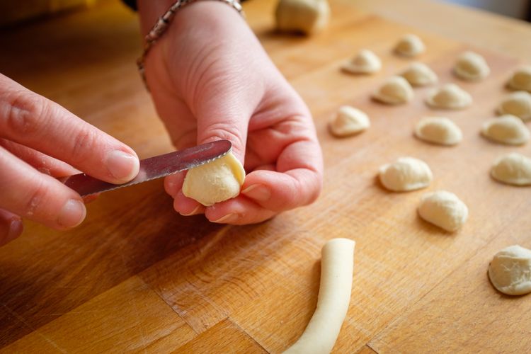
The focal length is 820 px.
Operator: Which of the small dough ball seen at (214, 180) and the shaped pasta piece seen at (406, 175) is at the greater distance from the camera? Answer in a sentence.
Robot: Of the two, the small dough ball seen at (214, 180) and the shaped pasta piece seen at (406, 175), the farther is the shaped pasta piece.
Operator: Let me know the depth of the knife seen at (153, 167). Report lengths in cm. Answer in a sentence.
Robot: The distance from the camera to the knife seen at (153, 167) is 34.0 cm.
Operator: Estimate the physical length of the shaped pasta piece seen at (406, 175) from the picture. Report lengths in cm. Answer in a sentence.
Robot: End to end, the shaped pasta piece seen at (406, 175) spans about 2.7 cm.
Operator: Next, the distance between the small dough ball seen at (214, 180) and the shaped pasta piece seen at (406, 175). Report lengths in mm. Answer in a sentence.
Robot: In the real scene, the small dough ball seen at (214, 180) and the shaped pasta piece seen at (406, 175) are separated by 124 mm, point to point.
